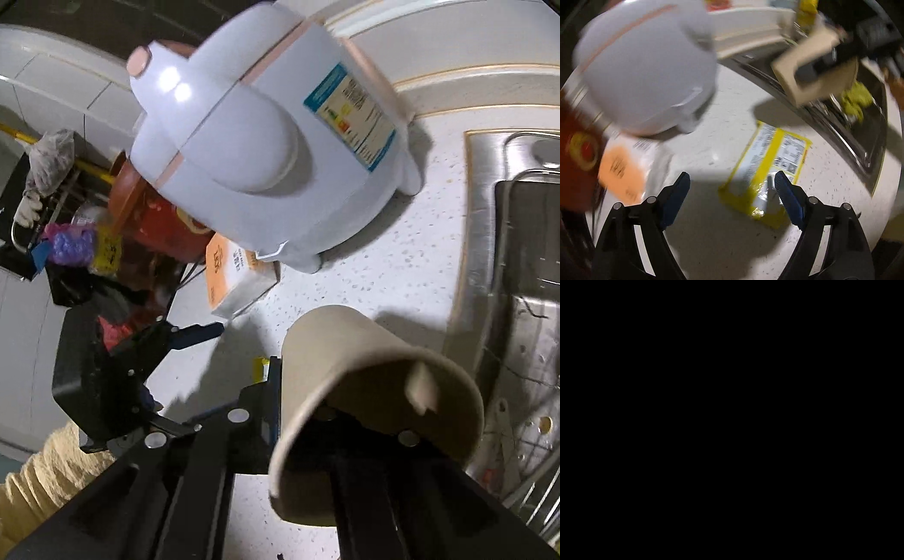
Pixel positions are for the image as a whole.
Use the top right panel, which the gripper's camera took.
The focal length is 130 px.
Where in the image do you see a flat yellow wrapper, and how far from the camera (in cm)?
[766,172], 14.5 cm

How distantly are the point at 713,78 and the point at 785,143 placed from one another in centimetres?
12.0

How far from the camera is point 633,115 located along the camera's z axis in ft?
0.387

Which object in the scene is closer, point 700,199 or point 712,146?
point 700,199

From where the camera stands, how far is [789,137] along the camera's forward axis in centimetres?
16.5

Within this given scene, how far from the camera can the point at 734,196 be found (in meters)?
0.136

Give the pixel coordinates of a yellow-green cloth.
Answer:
(856, 101)

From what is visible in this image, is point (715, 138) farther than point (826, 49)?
Yes

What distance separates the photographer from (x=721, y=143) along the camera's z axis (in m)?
0.171

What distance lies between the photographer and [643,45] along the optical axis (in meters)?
0.067

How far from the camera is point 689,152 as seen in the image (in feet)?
0.551

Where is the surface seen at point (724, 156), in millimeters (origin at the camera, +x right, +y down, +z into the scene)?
(-10, 20, 161)

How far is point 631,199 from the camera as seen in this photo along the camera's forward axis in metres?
0.106

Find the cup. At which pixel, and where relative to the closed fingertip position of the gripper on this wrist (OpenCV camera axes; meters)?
[792,79], offset (0.055, -0.090, -0.029)

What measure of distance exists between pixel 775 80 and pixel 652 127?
0.221 m

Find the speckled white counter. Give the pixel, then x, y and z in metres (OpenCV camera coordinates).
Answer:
[723,112], at (-0.014, -0.042, 0.196)

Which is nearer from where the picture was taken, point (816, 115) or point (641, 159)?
point (641, 159)

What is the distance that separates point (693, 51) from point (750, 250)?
0.210 m

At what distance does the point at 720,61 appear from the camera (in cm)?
28.1

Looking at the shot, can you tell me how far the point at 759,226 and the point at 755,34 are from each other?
48.5cm

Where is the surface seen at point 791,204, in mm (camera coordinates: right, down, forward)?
(40, 44, 77)
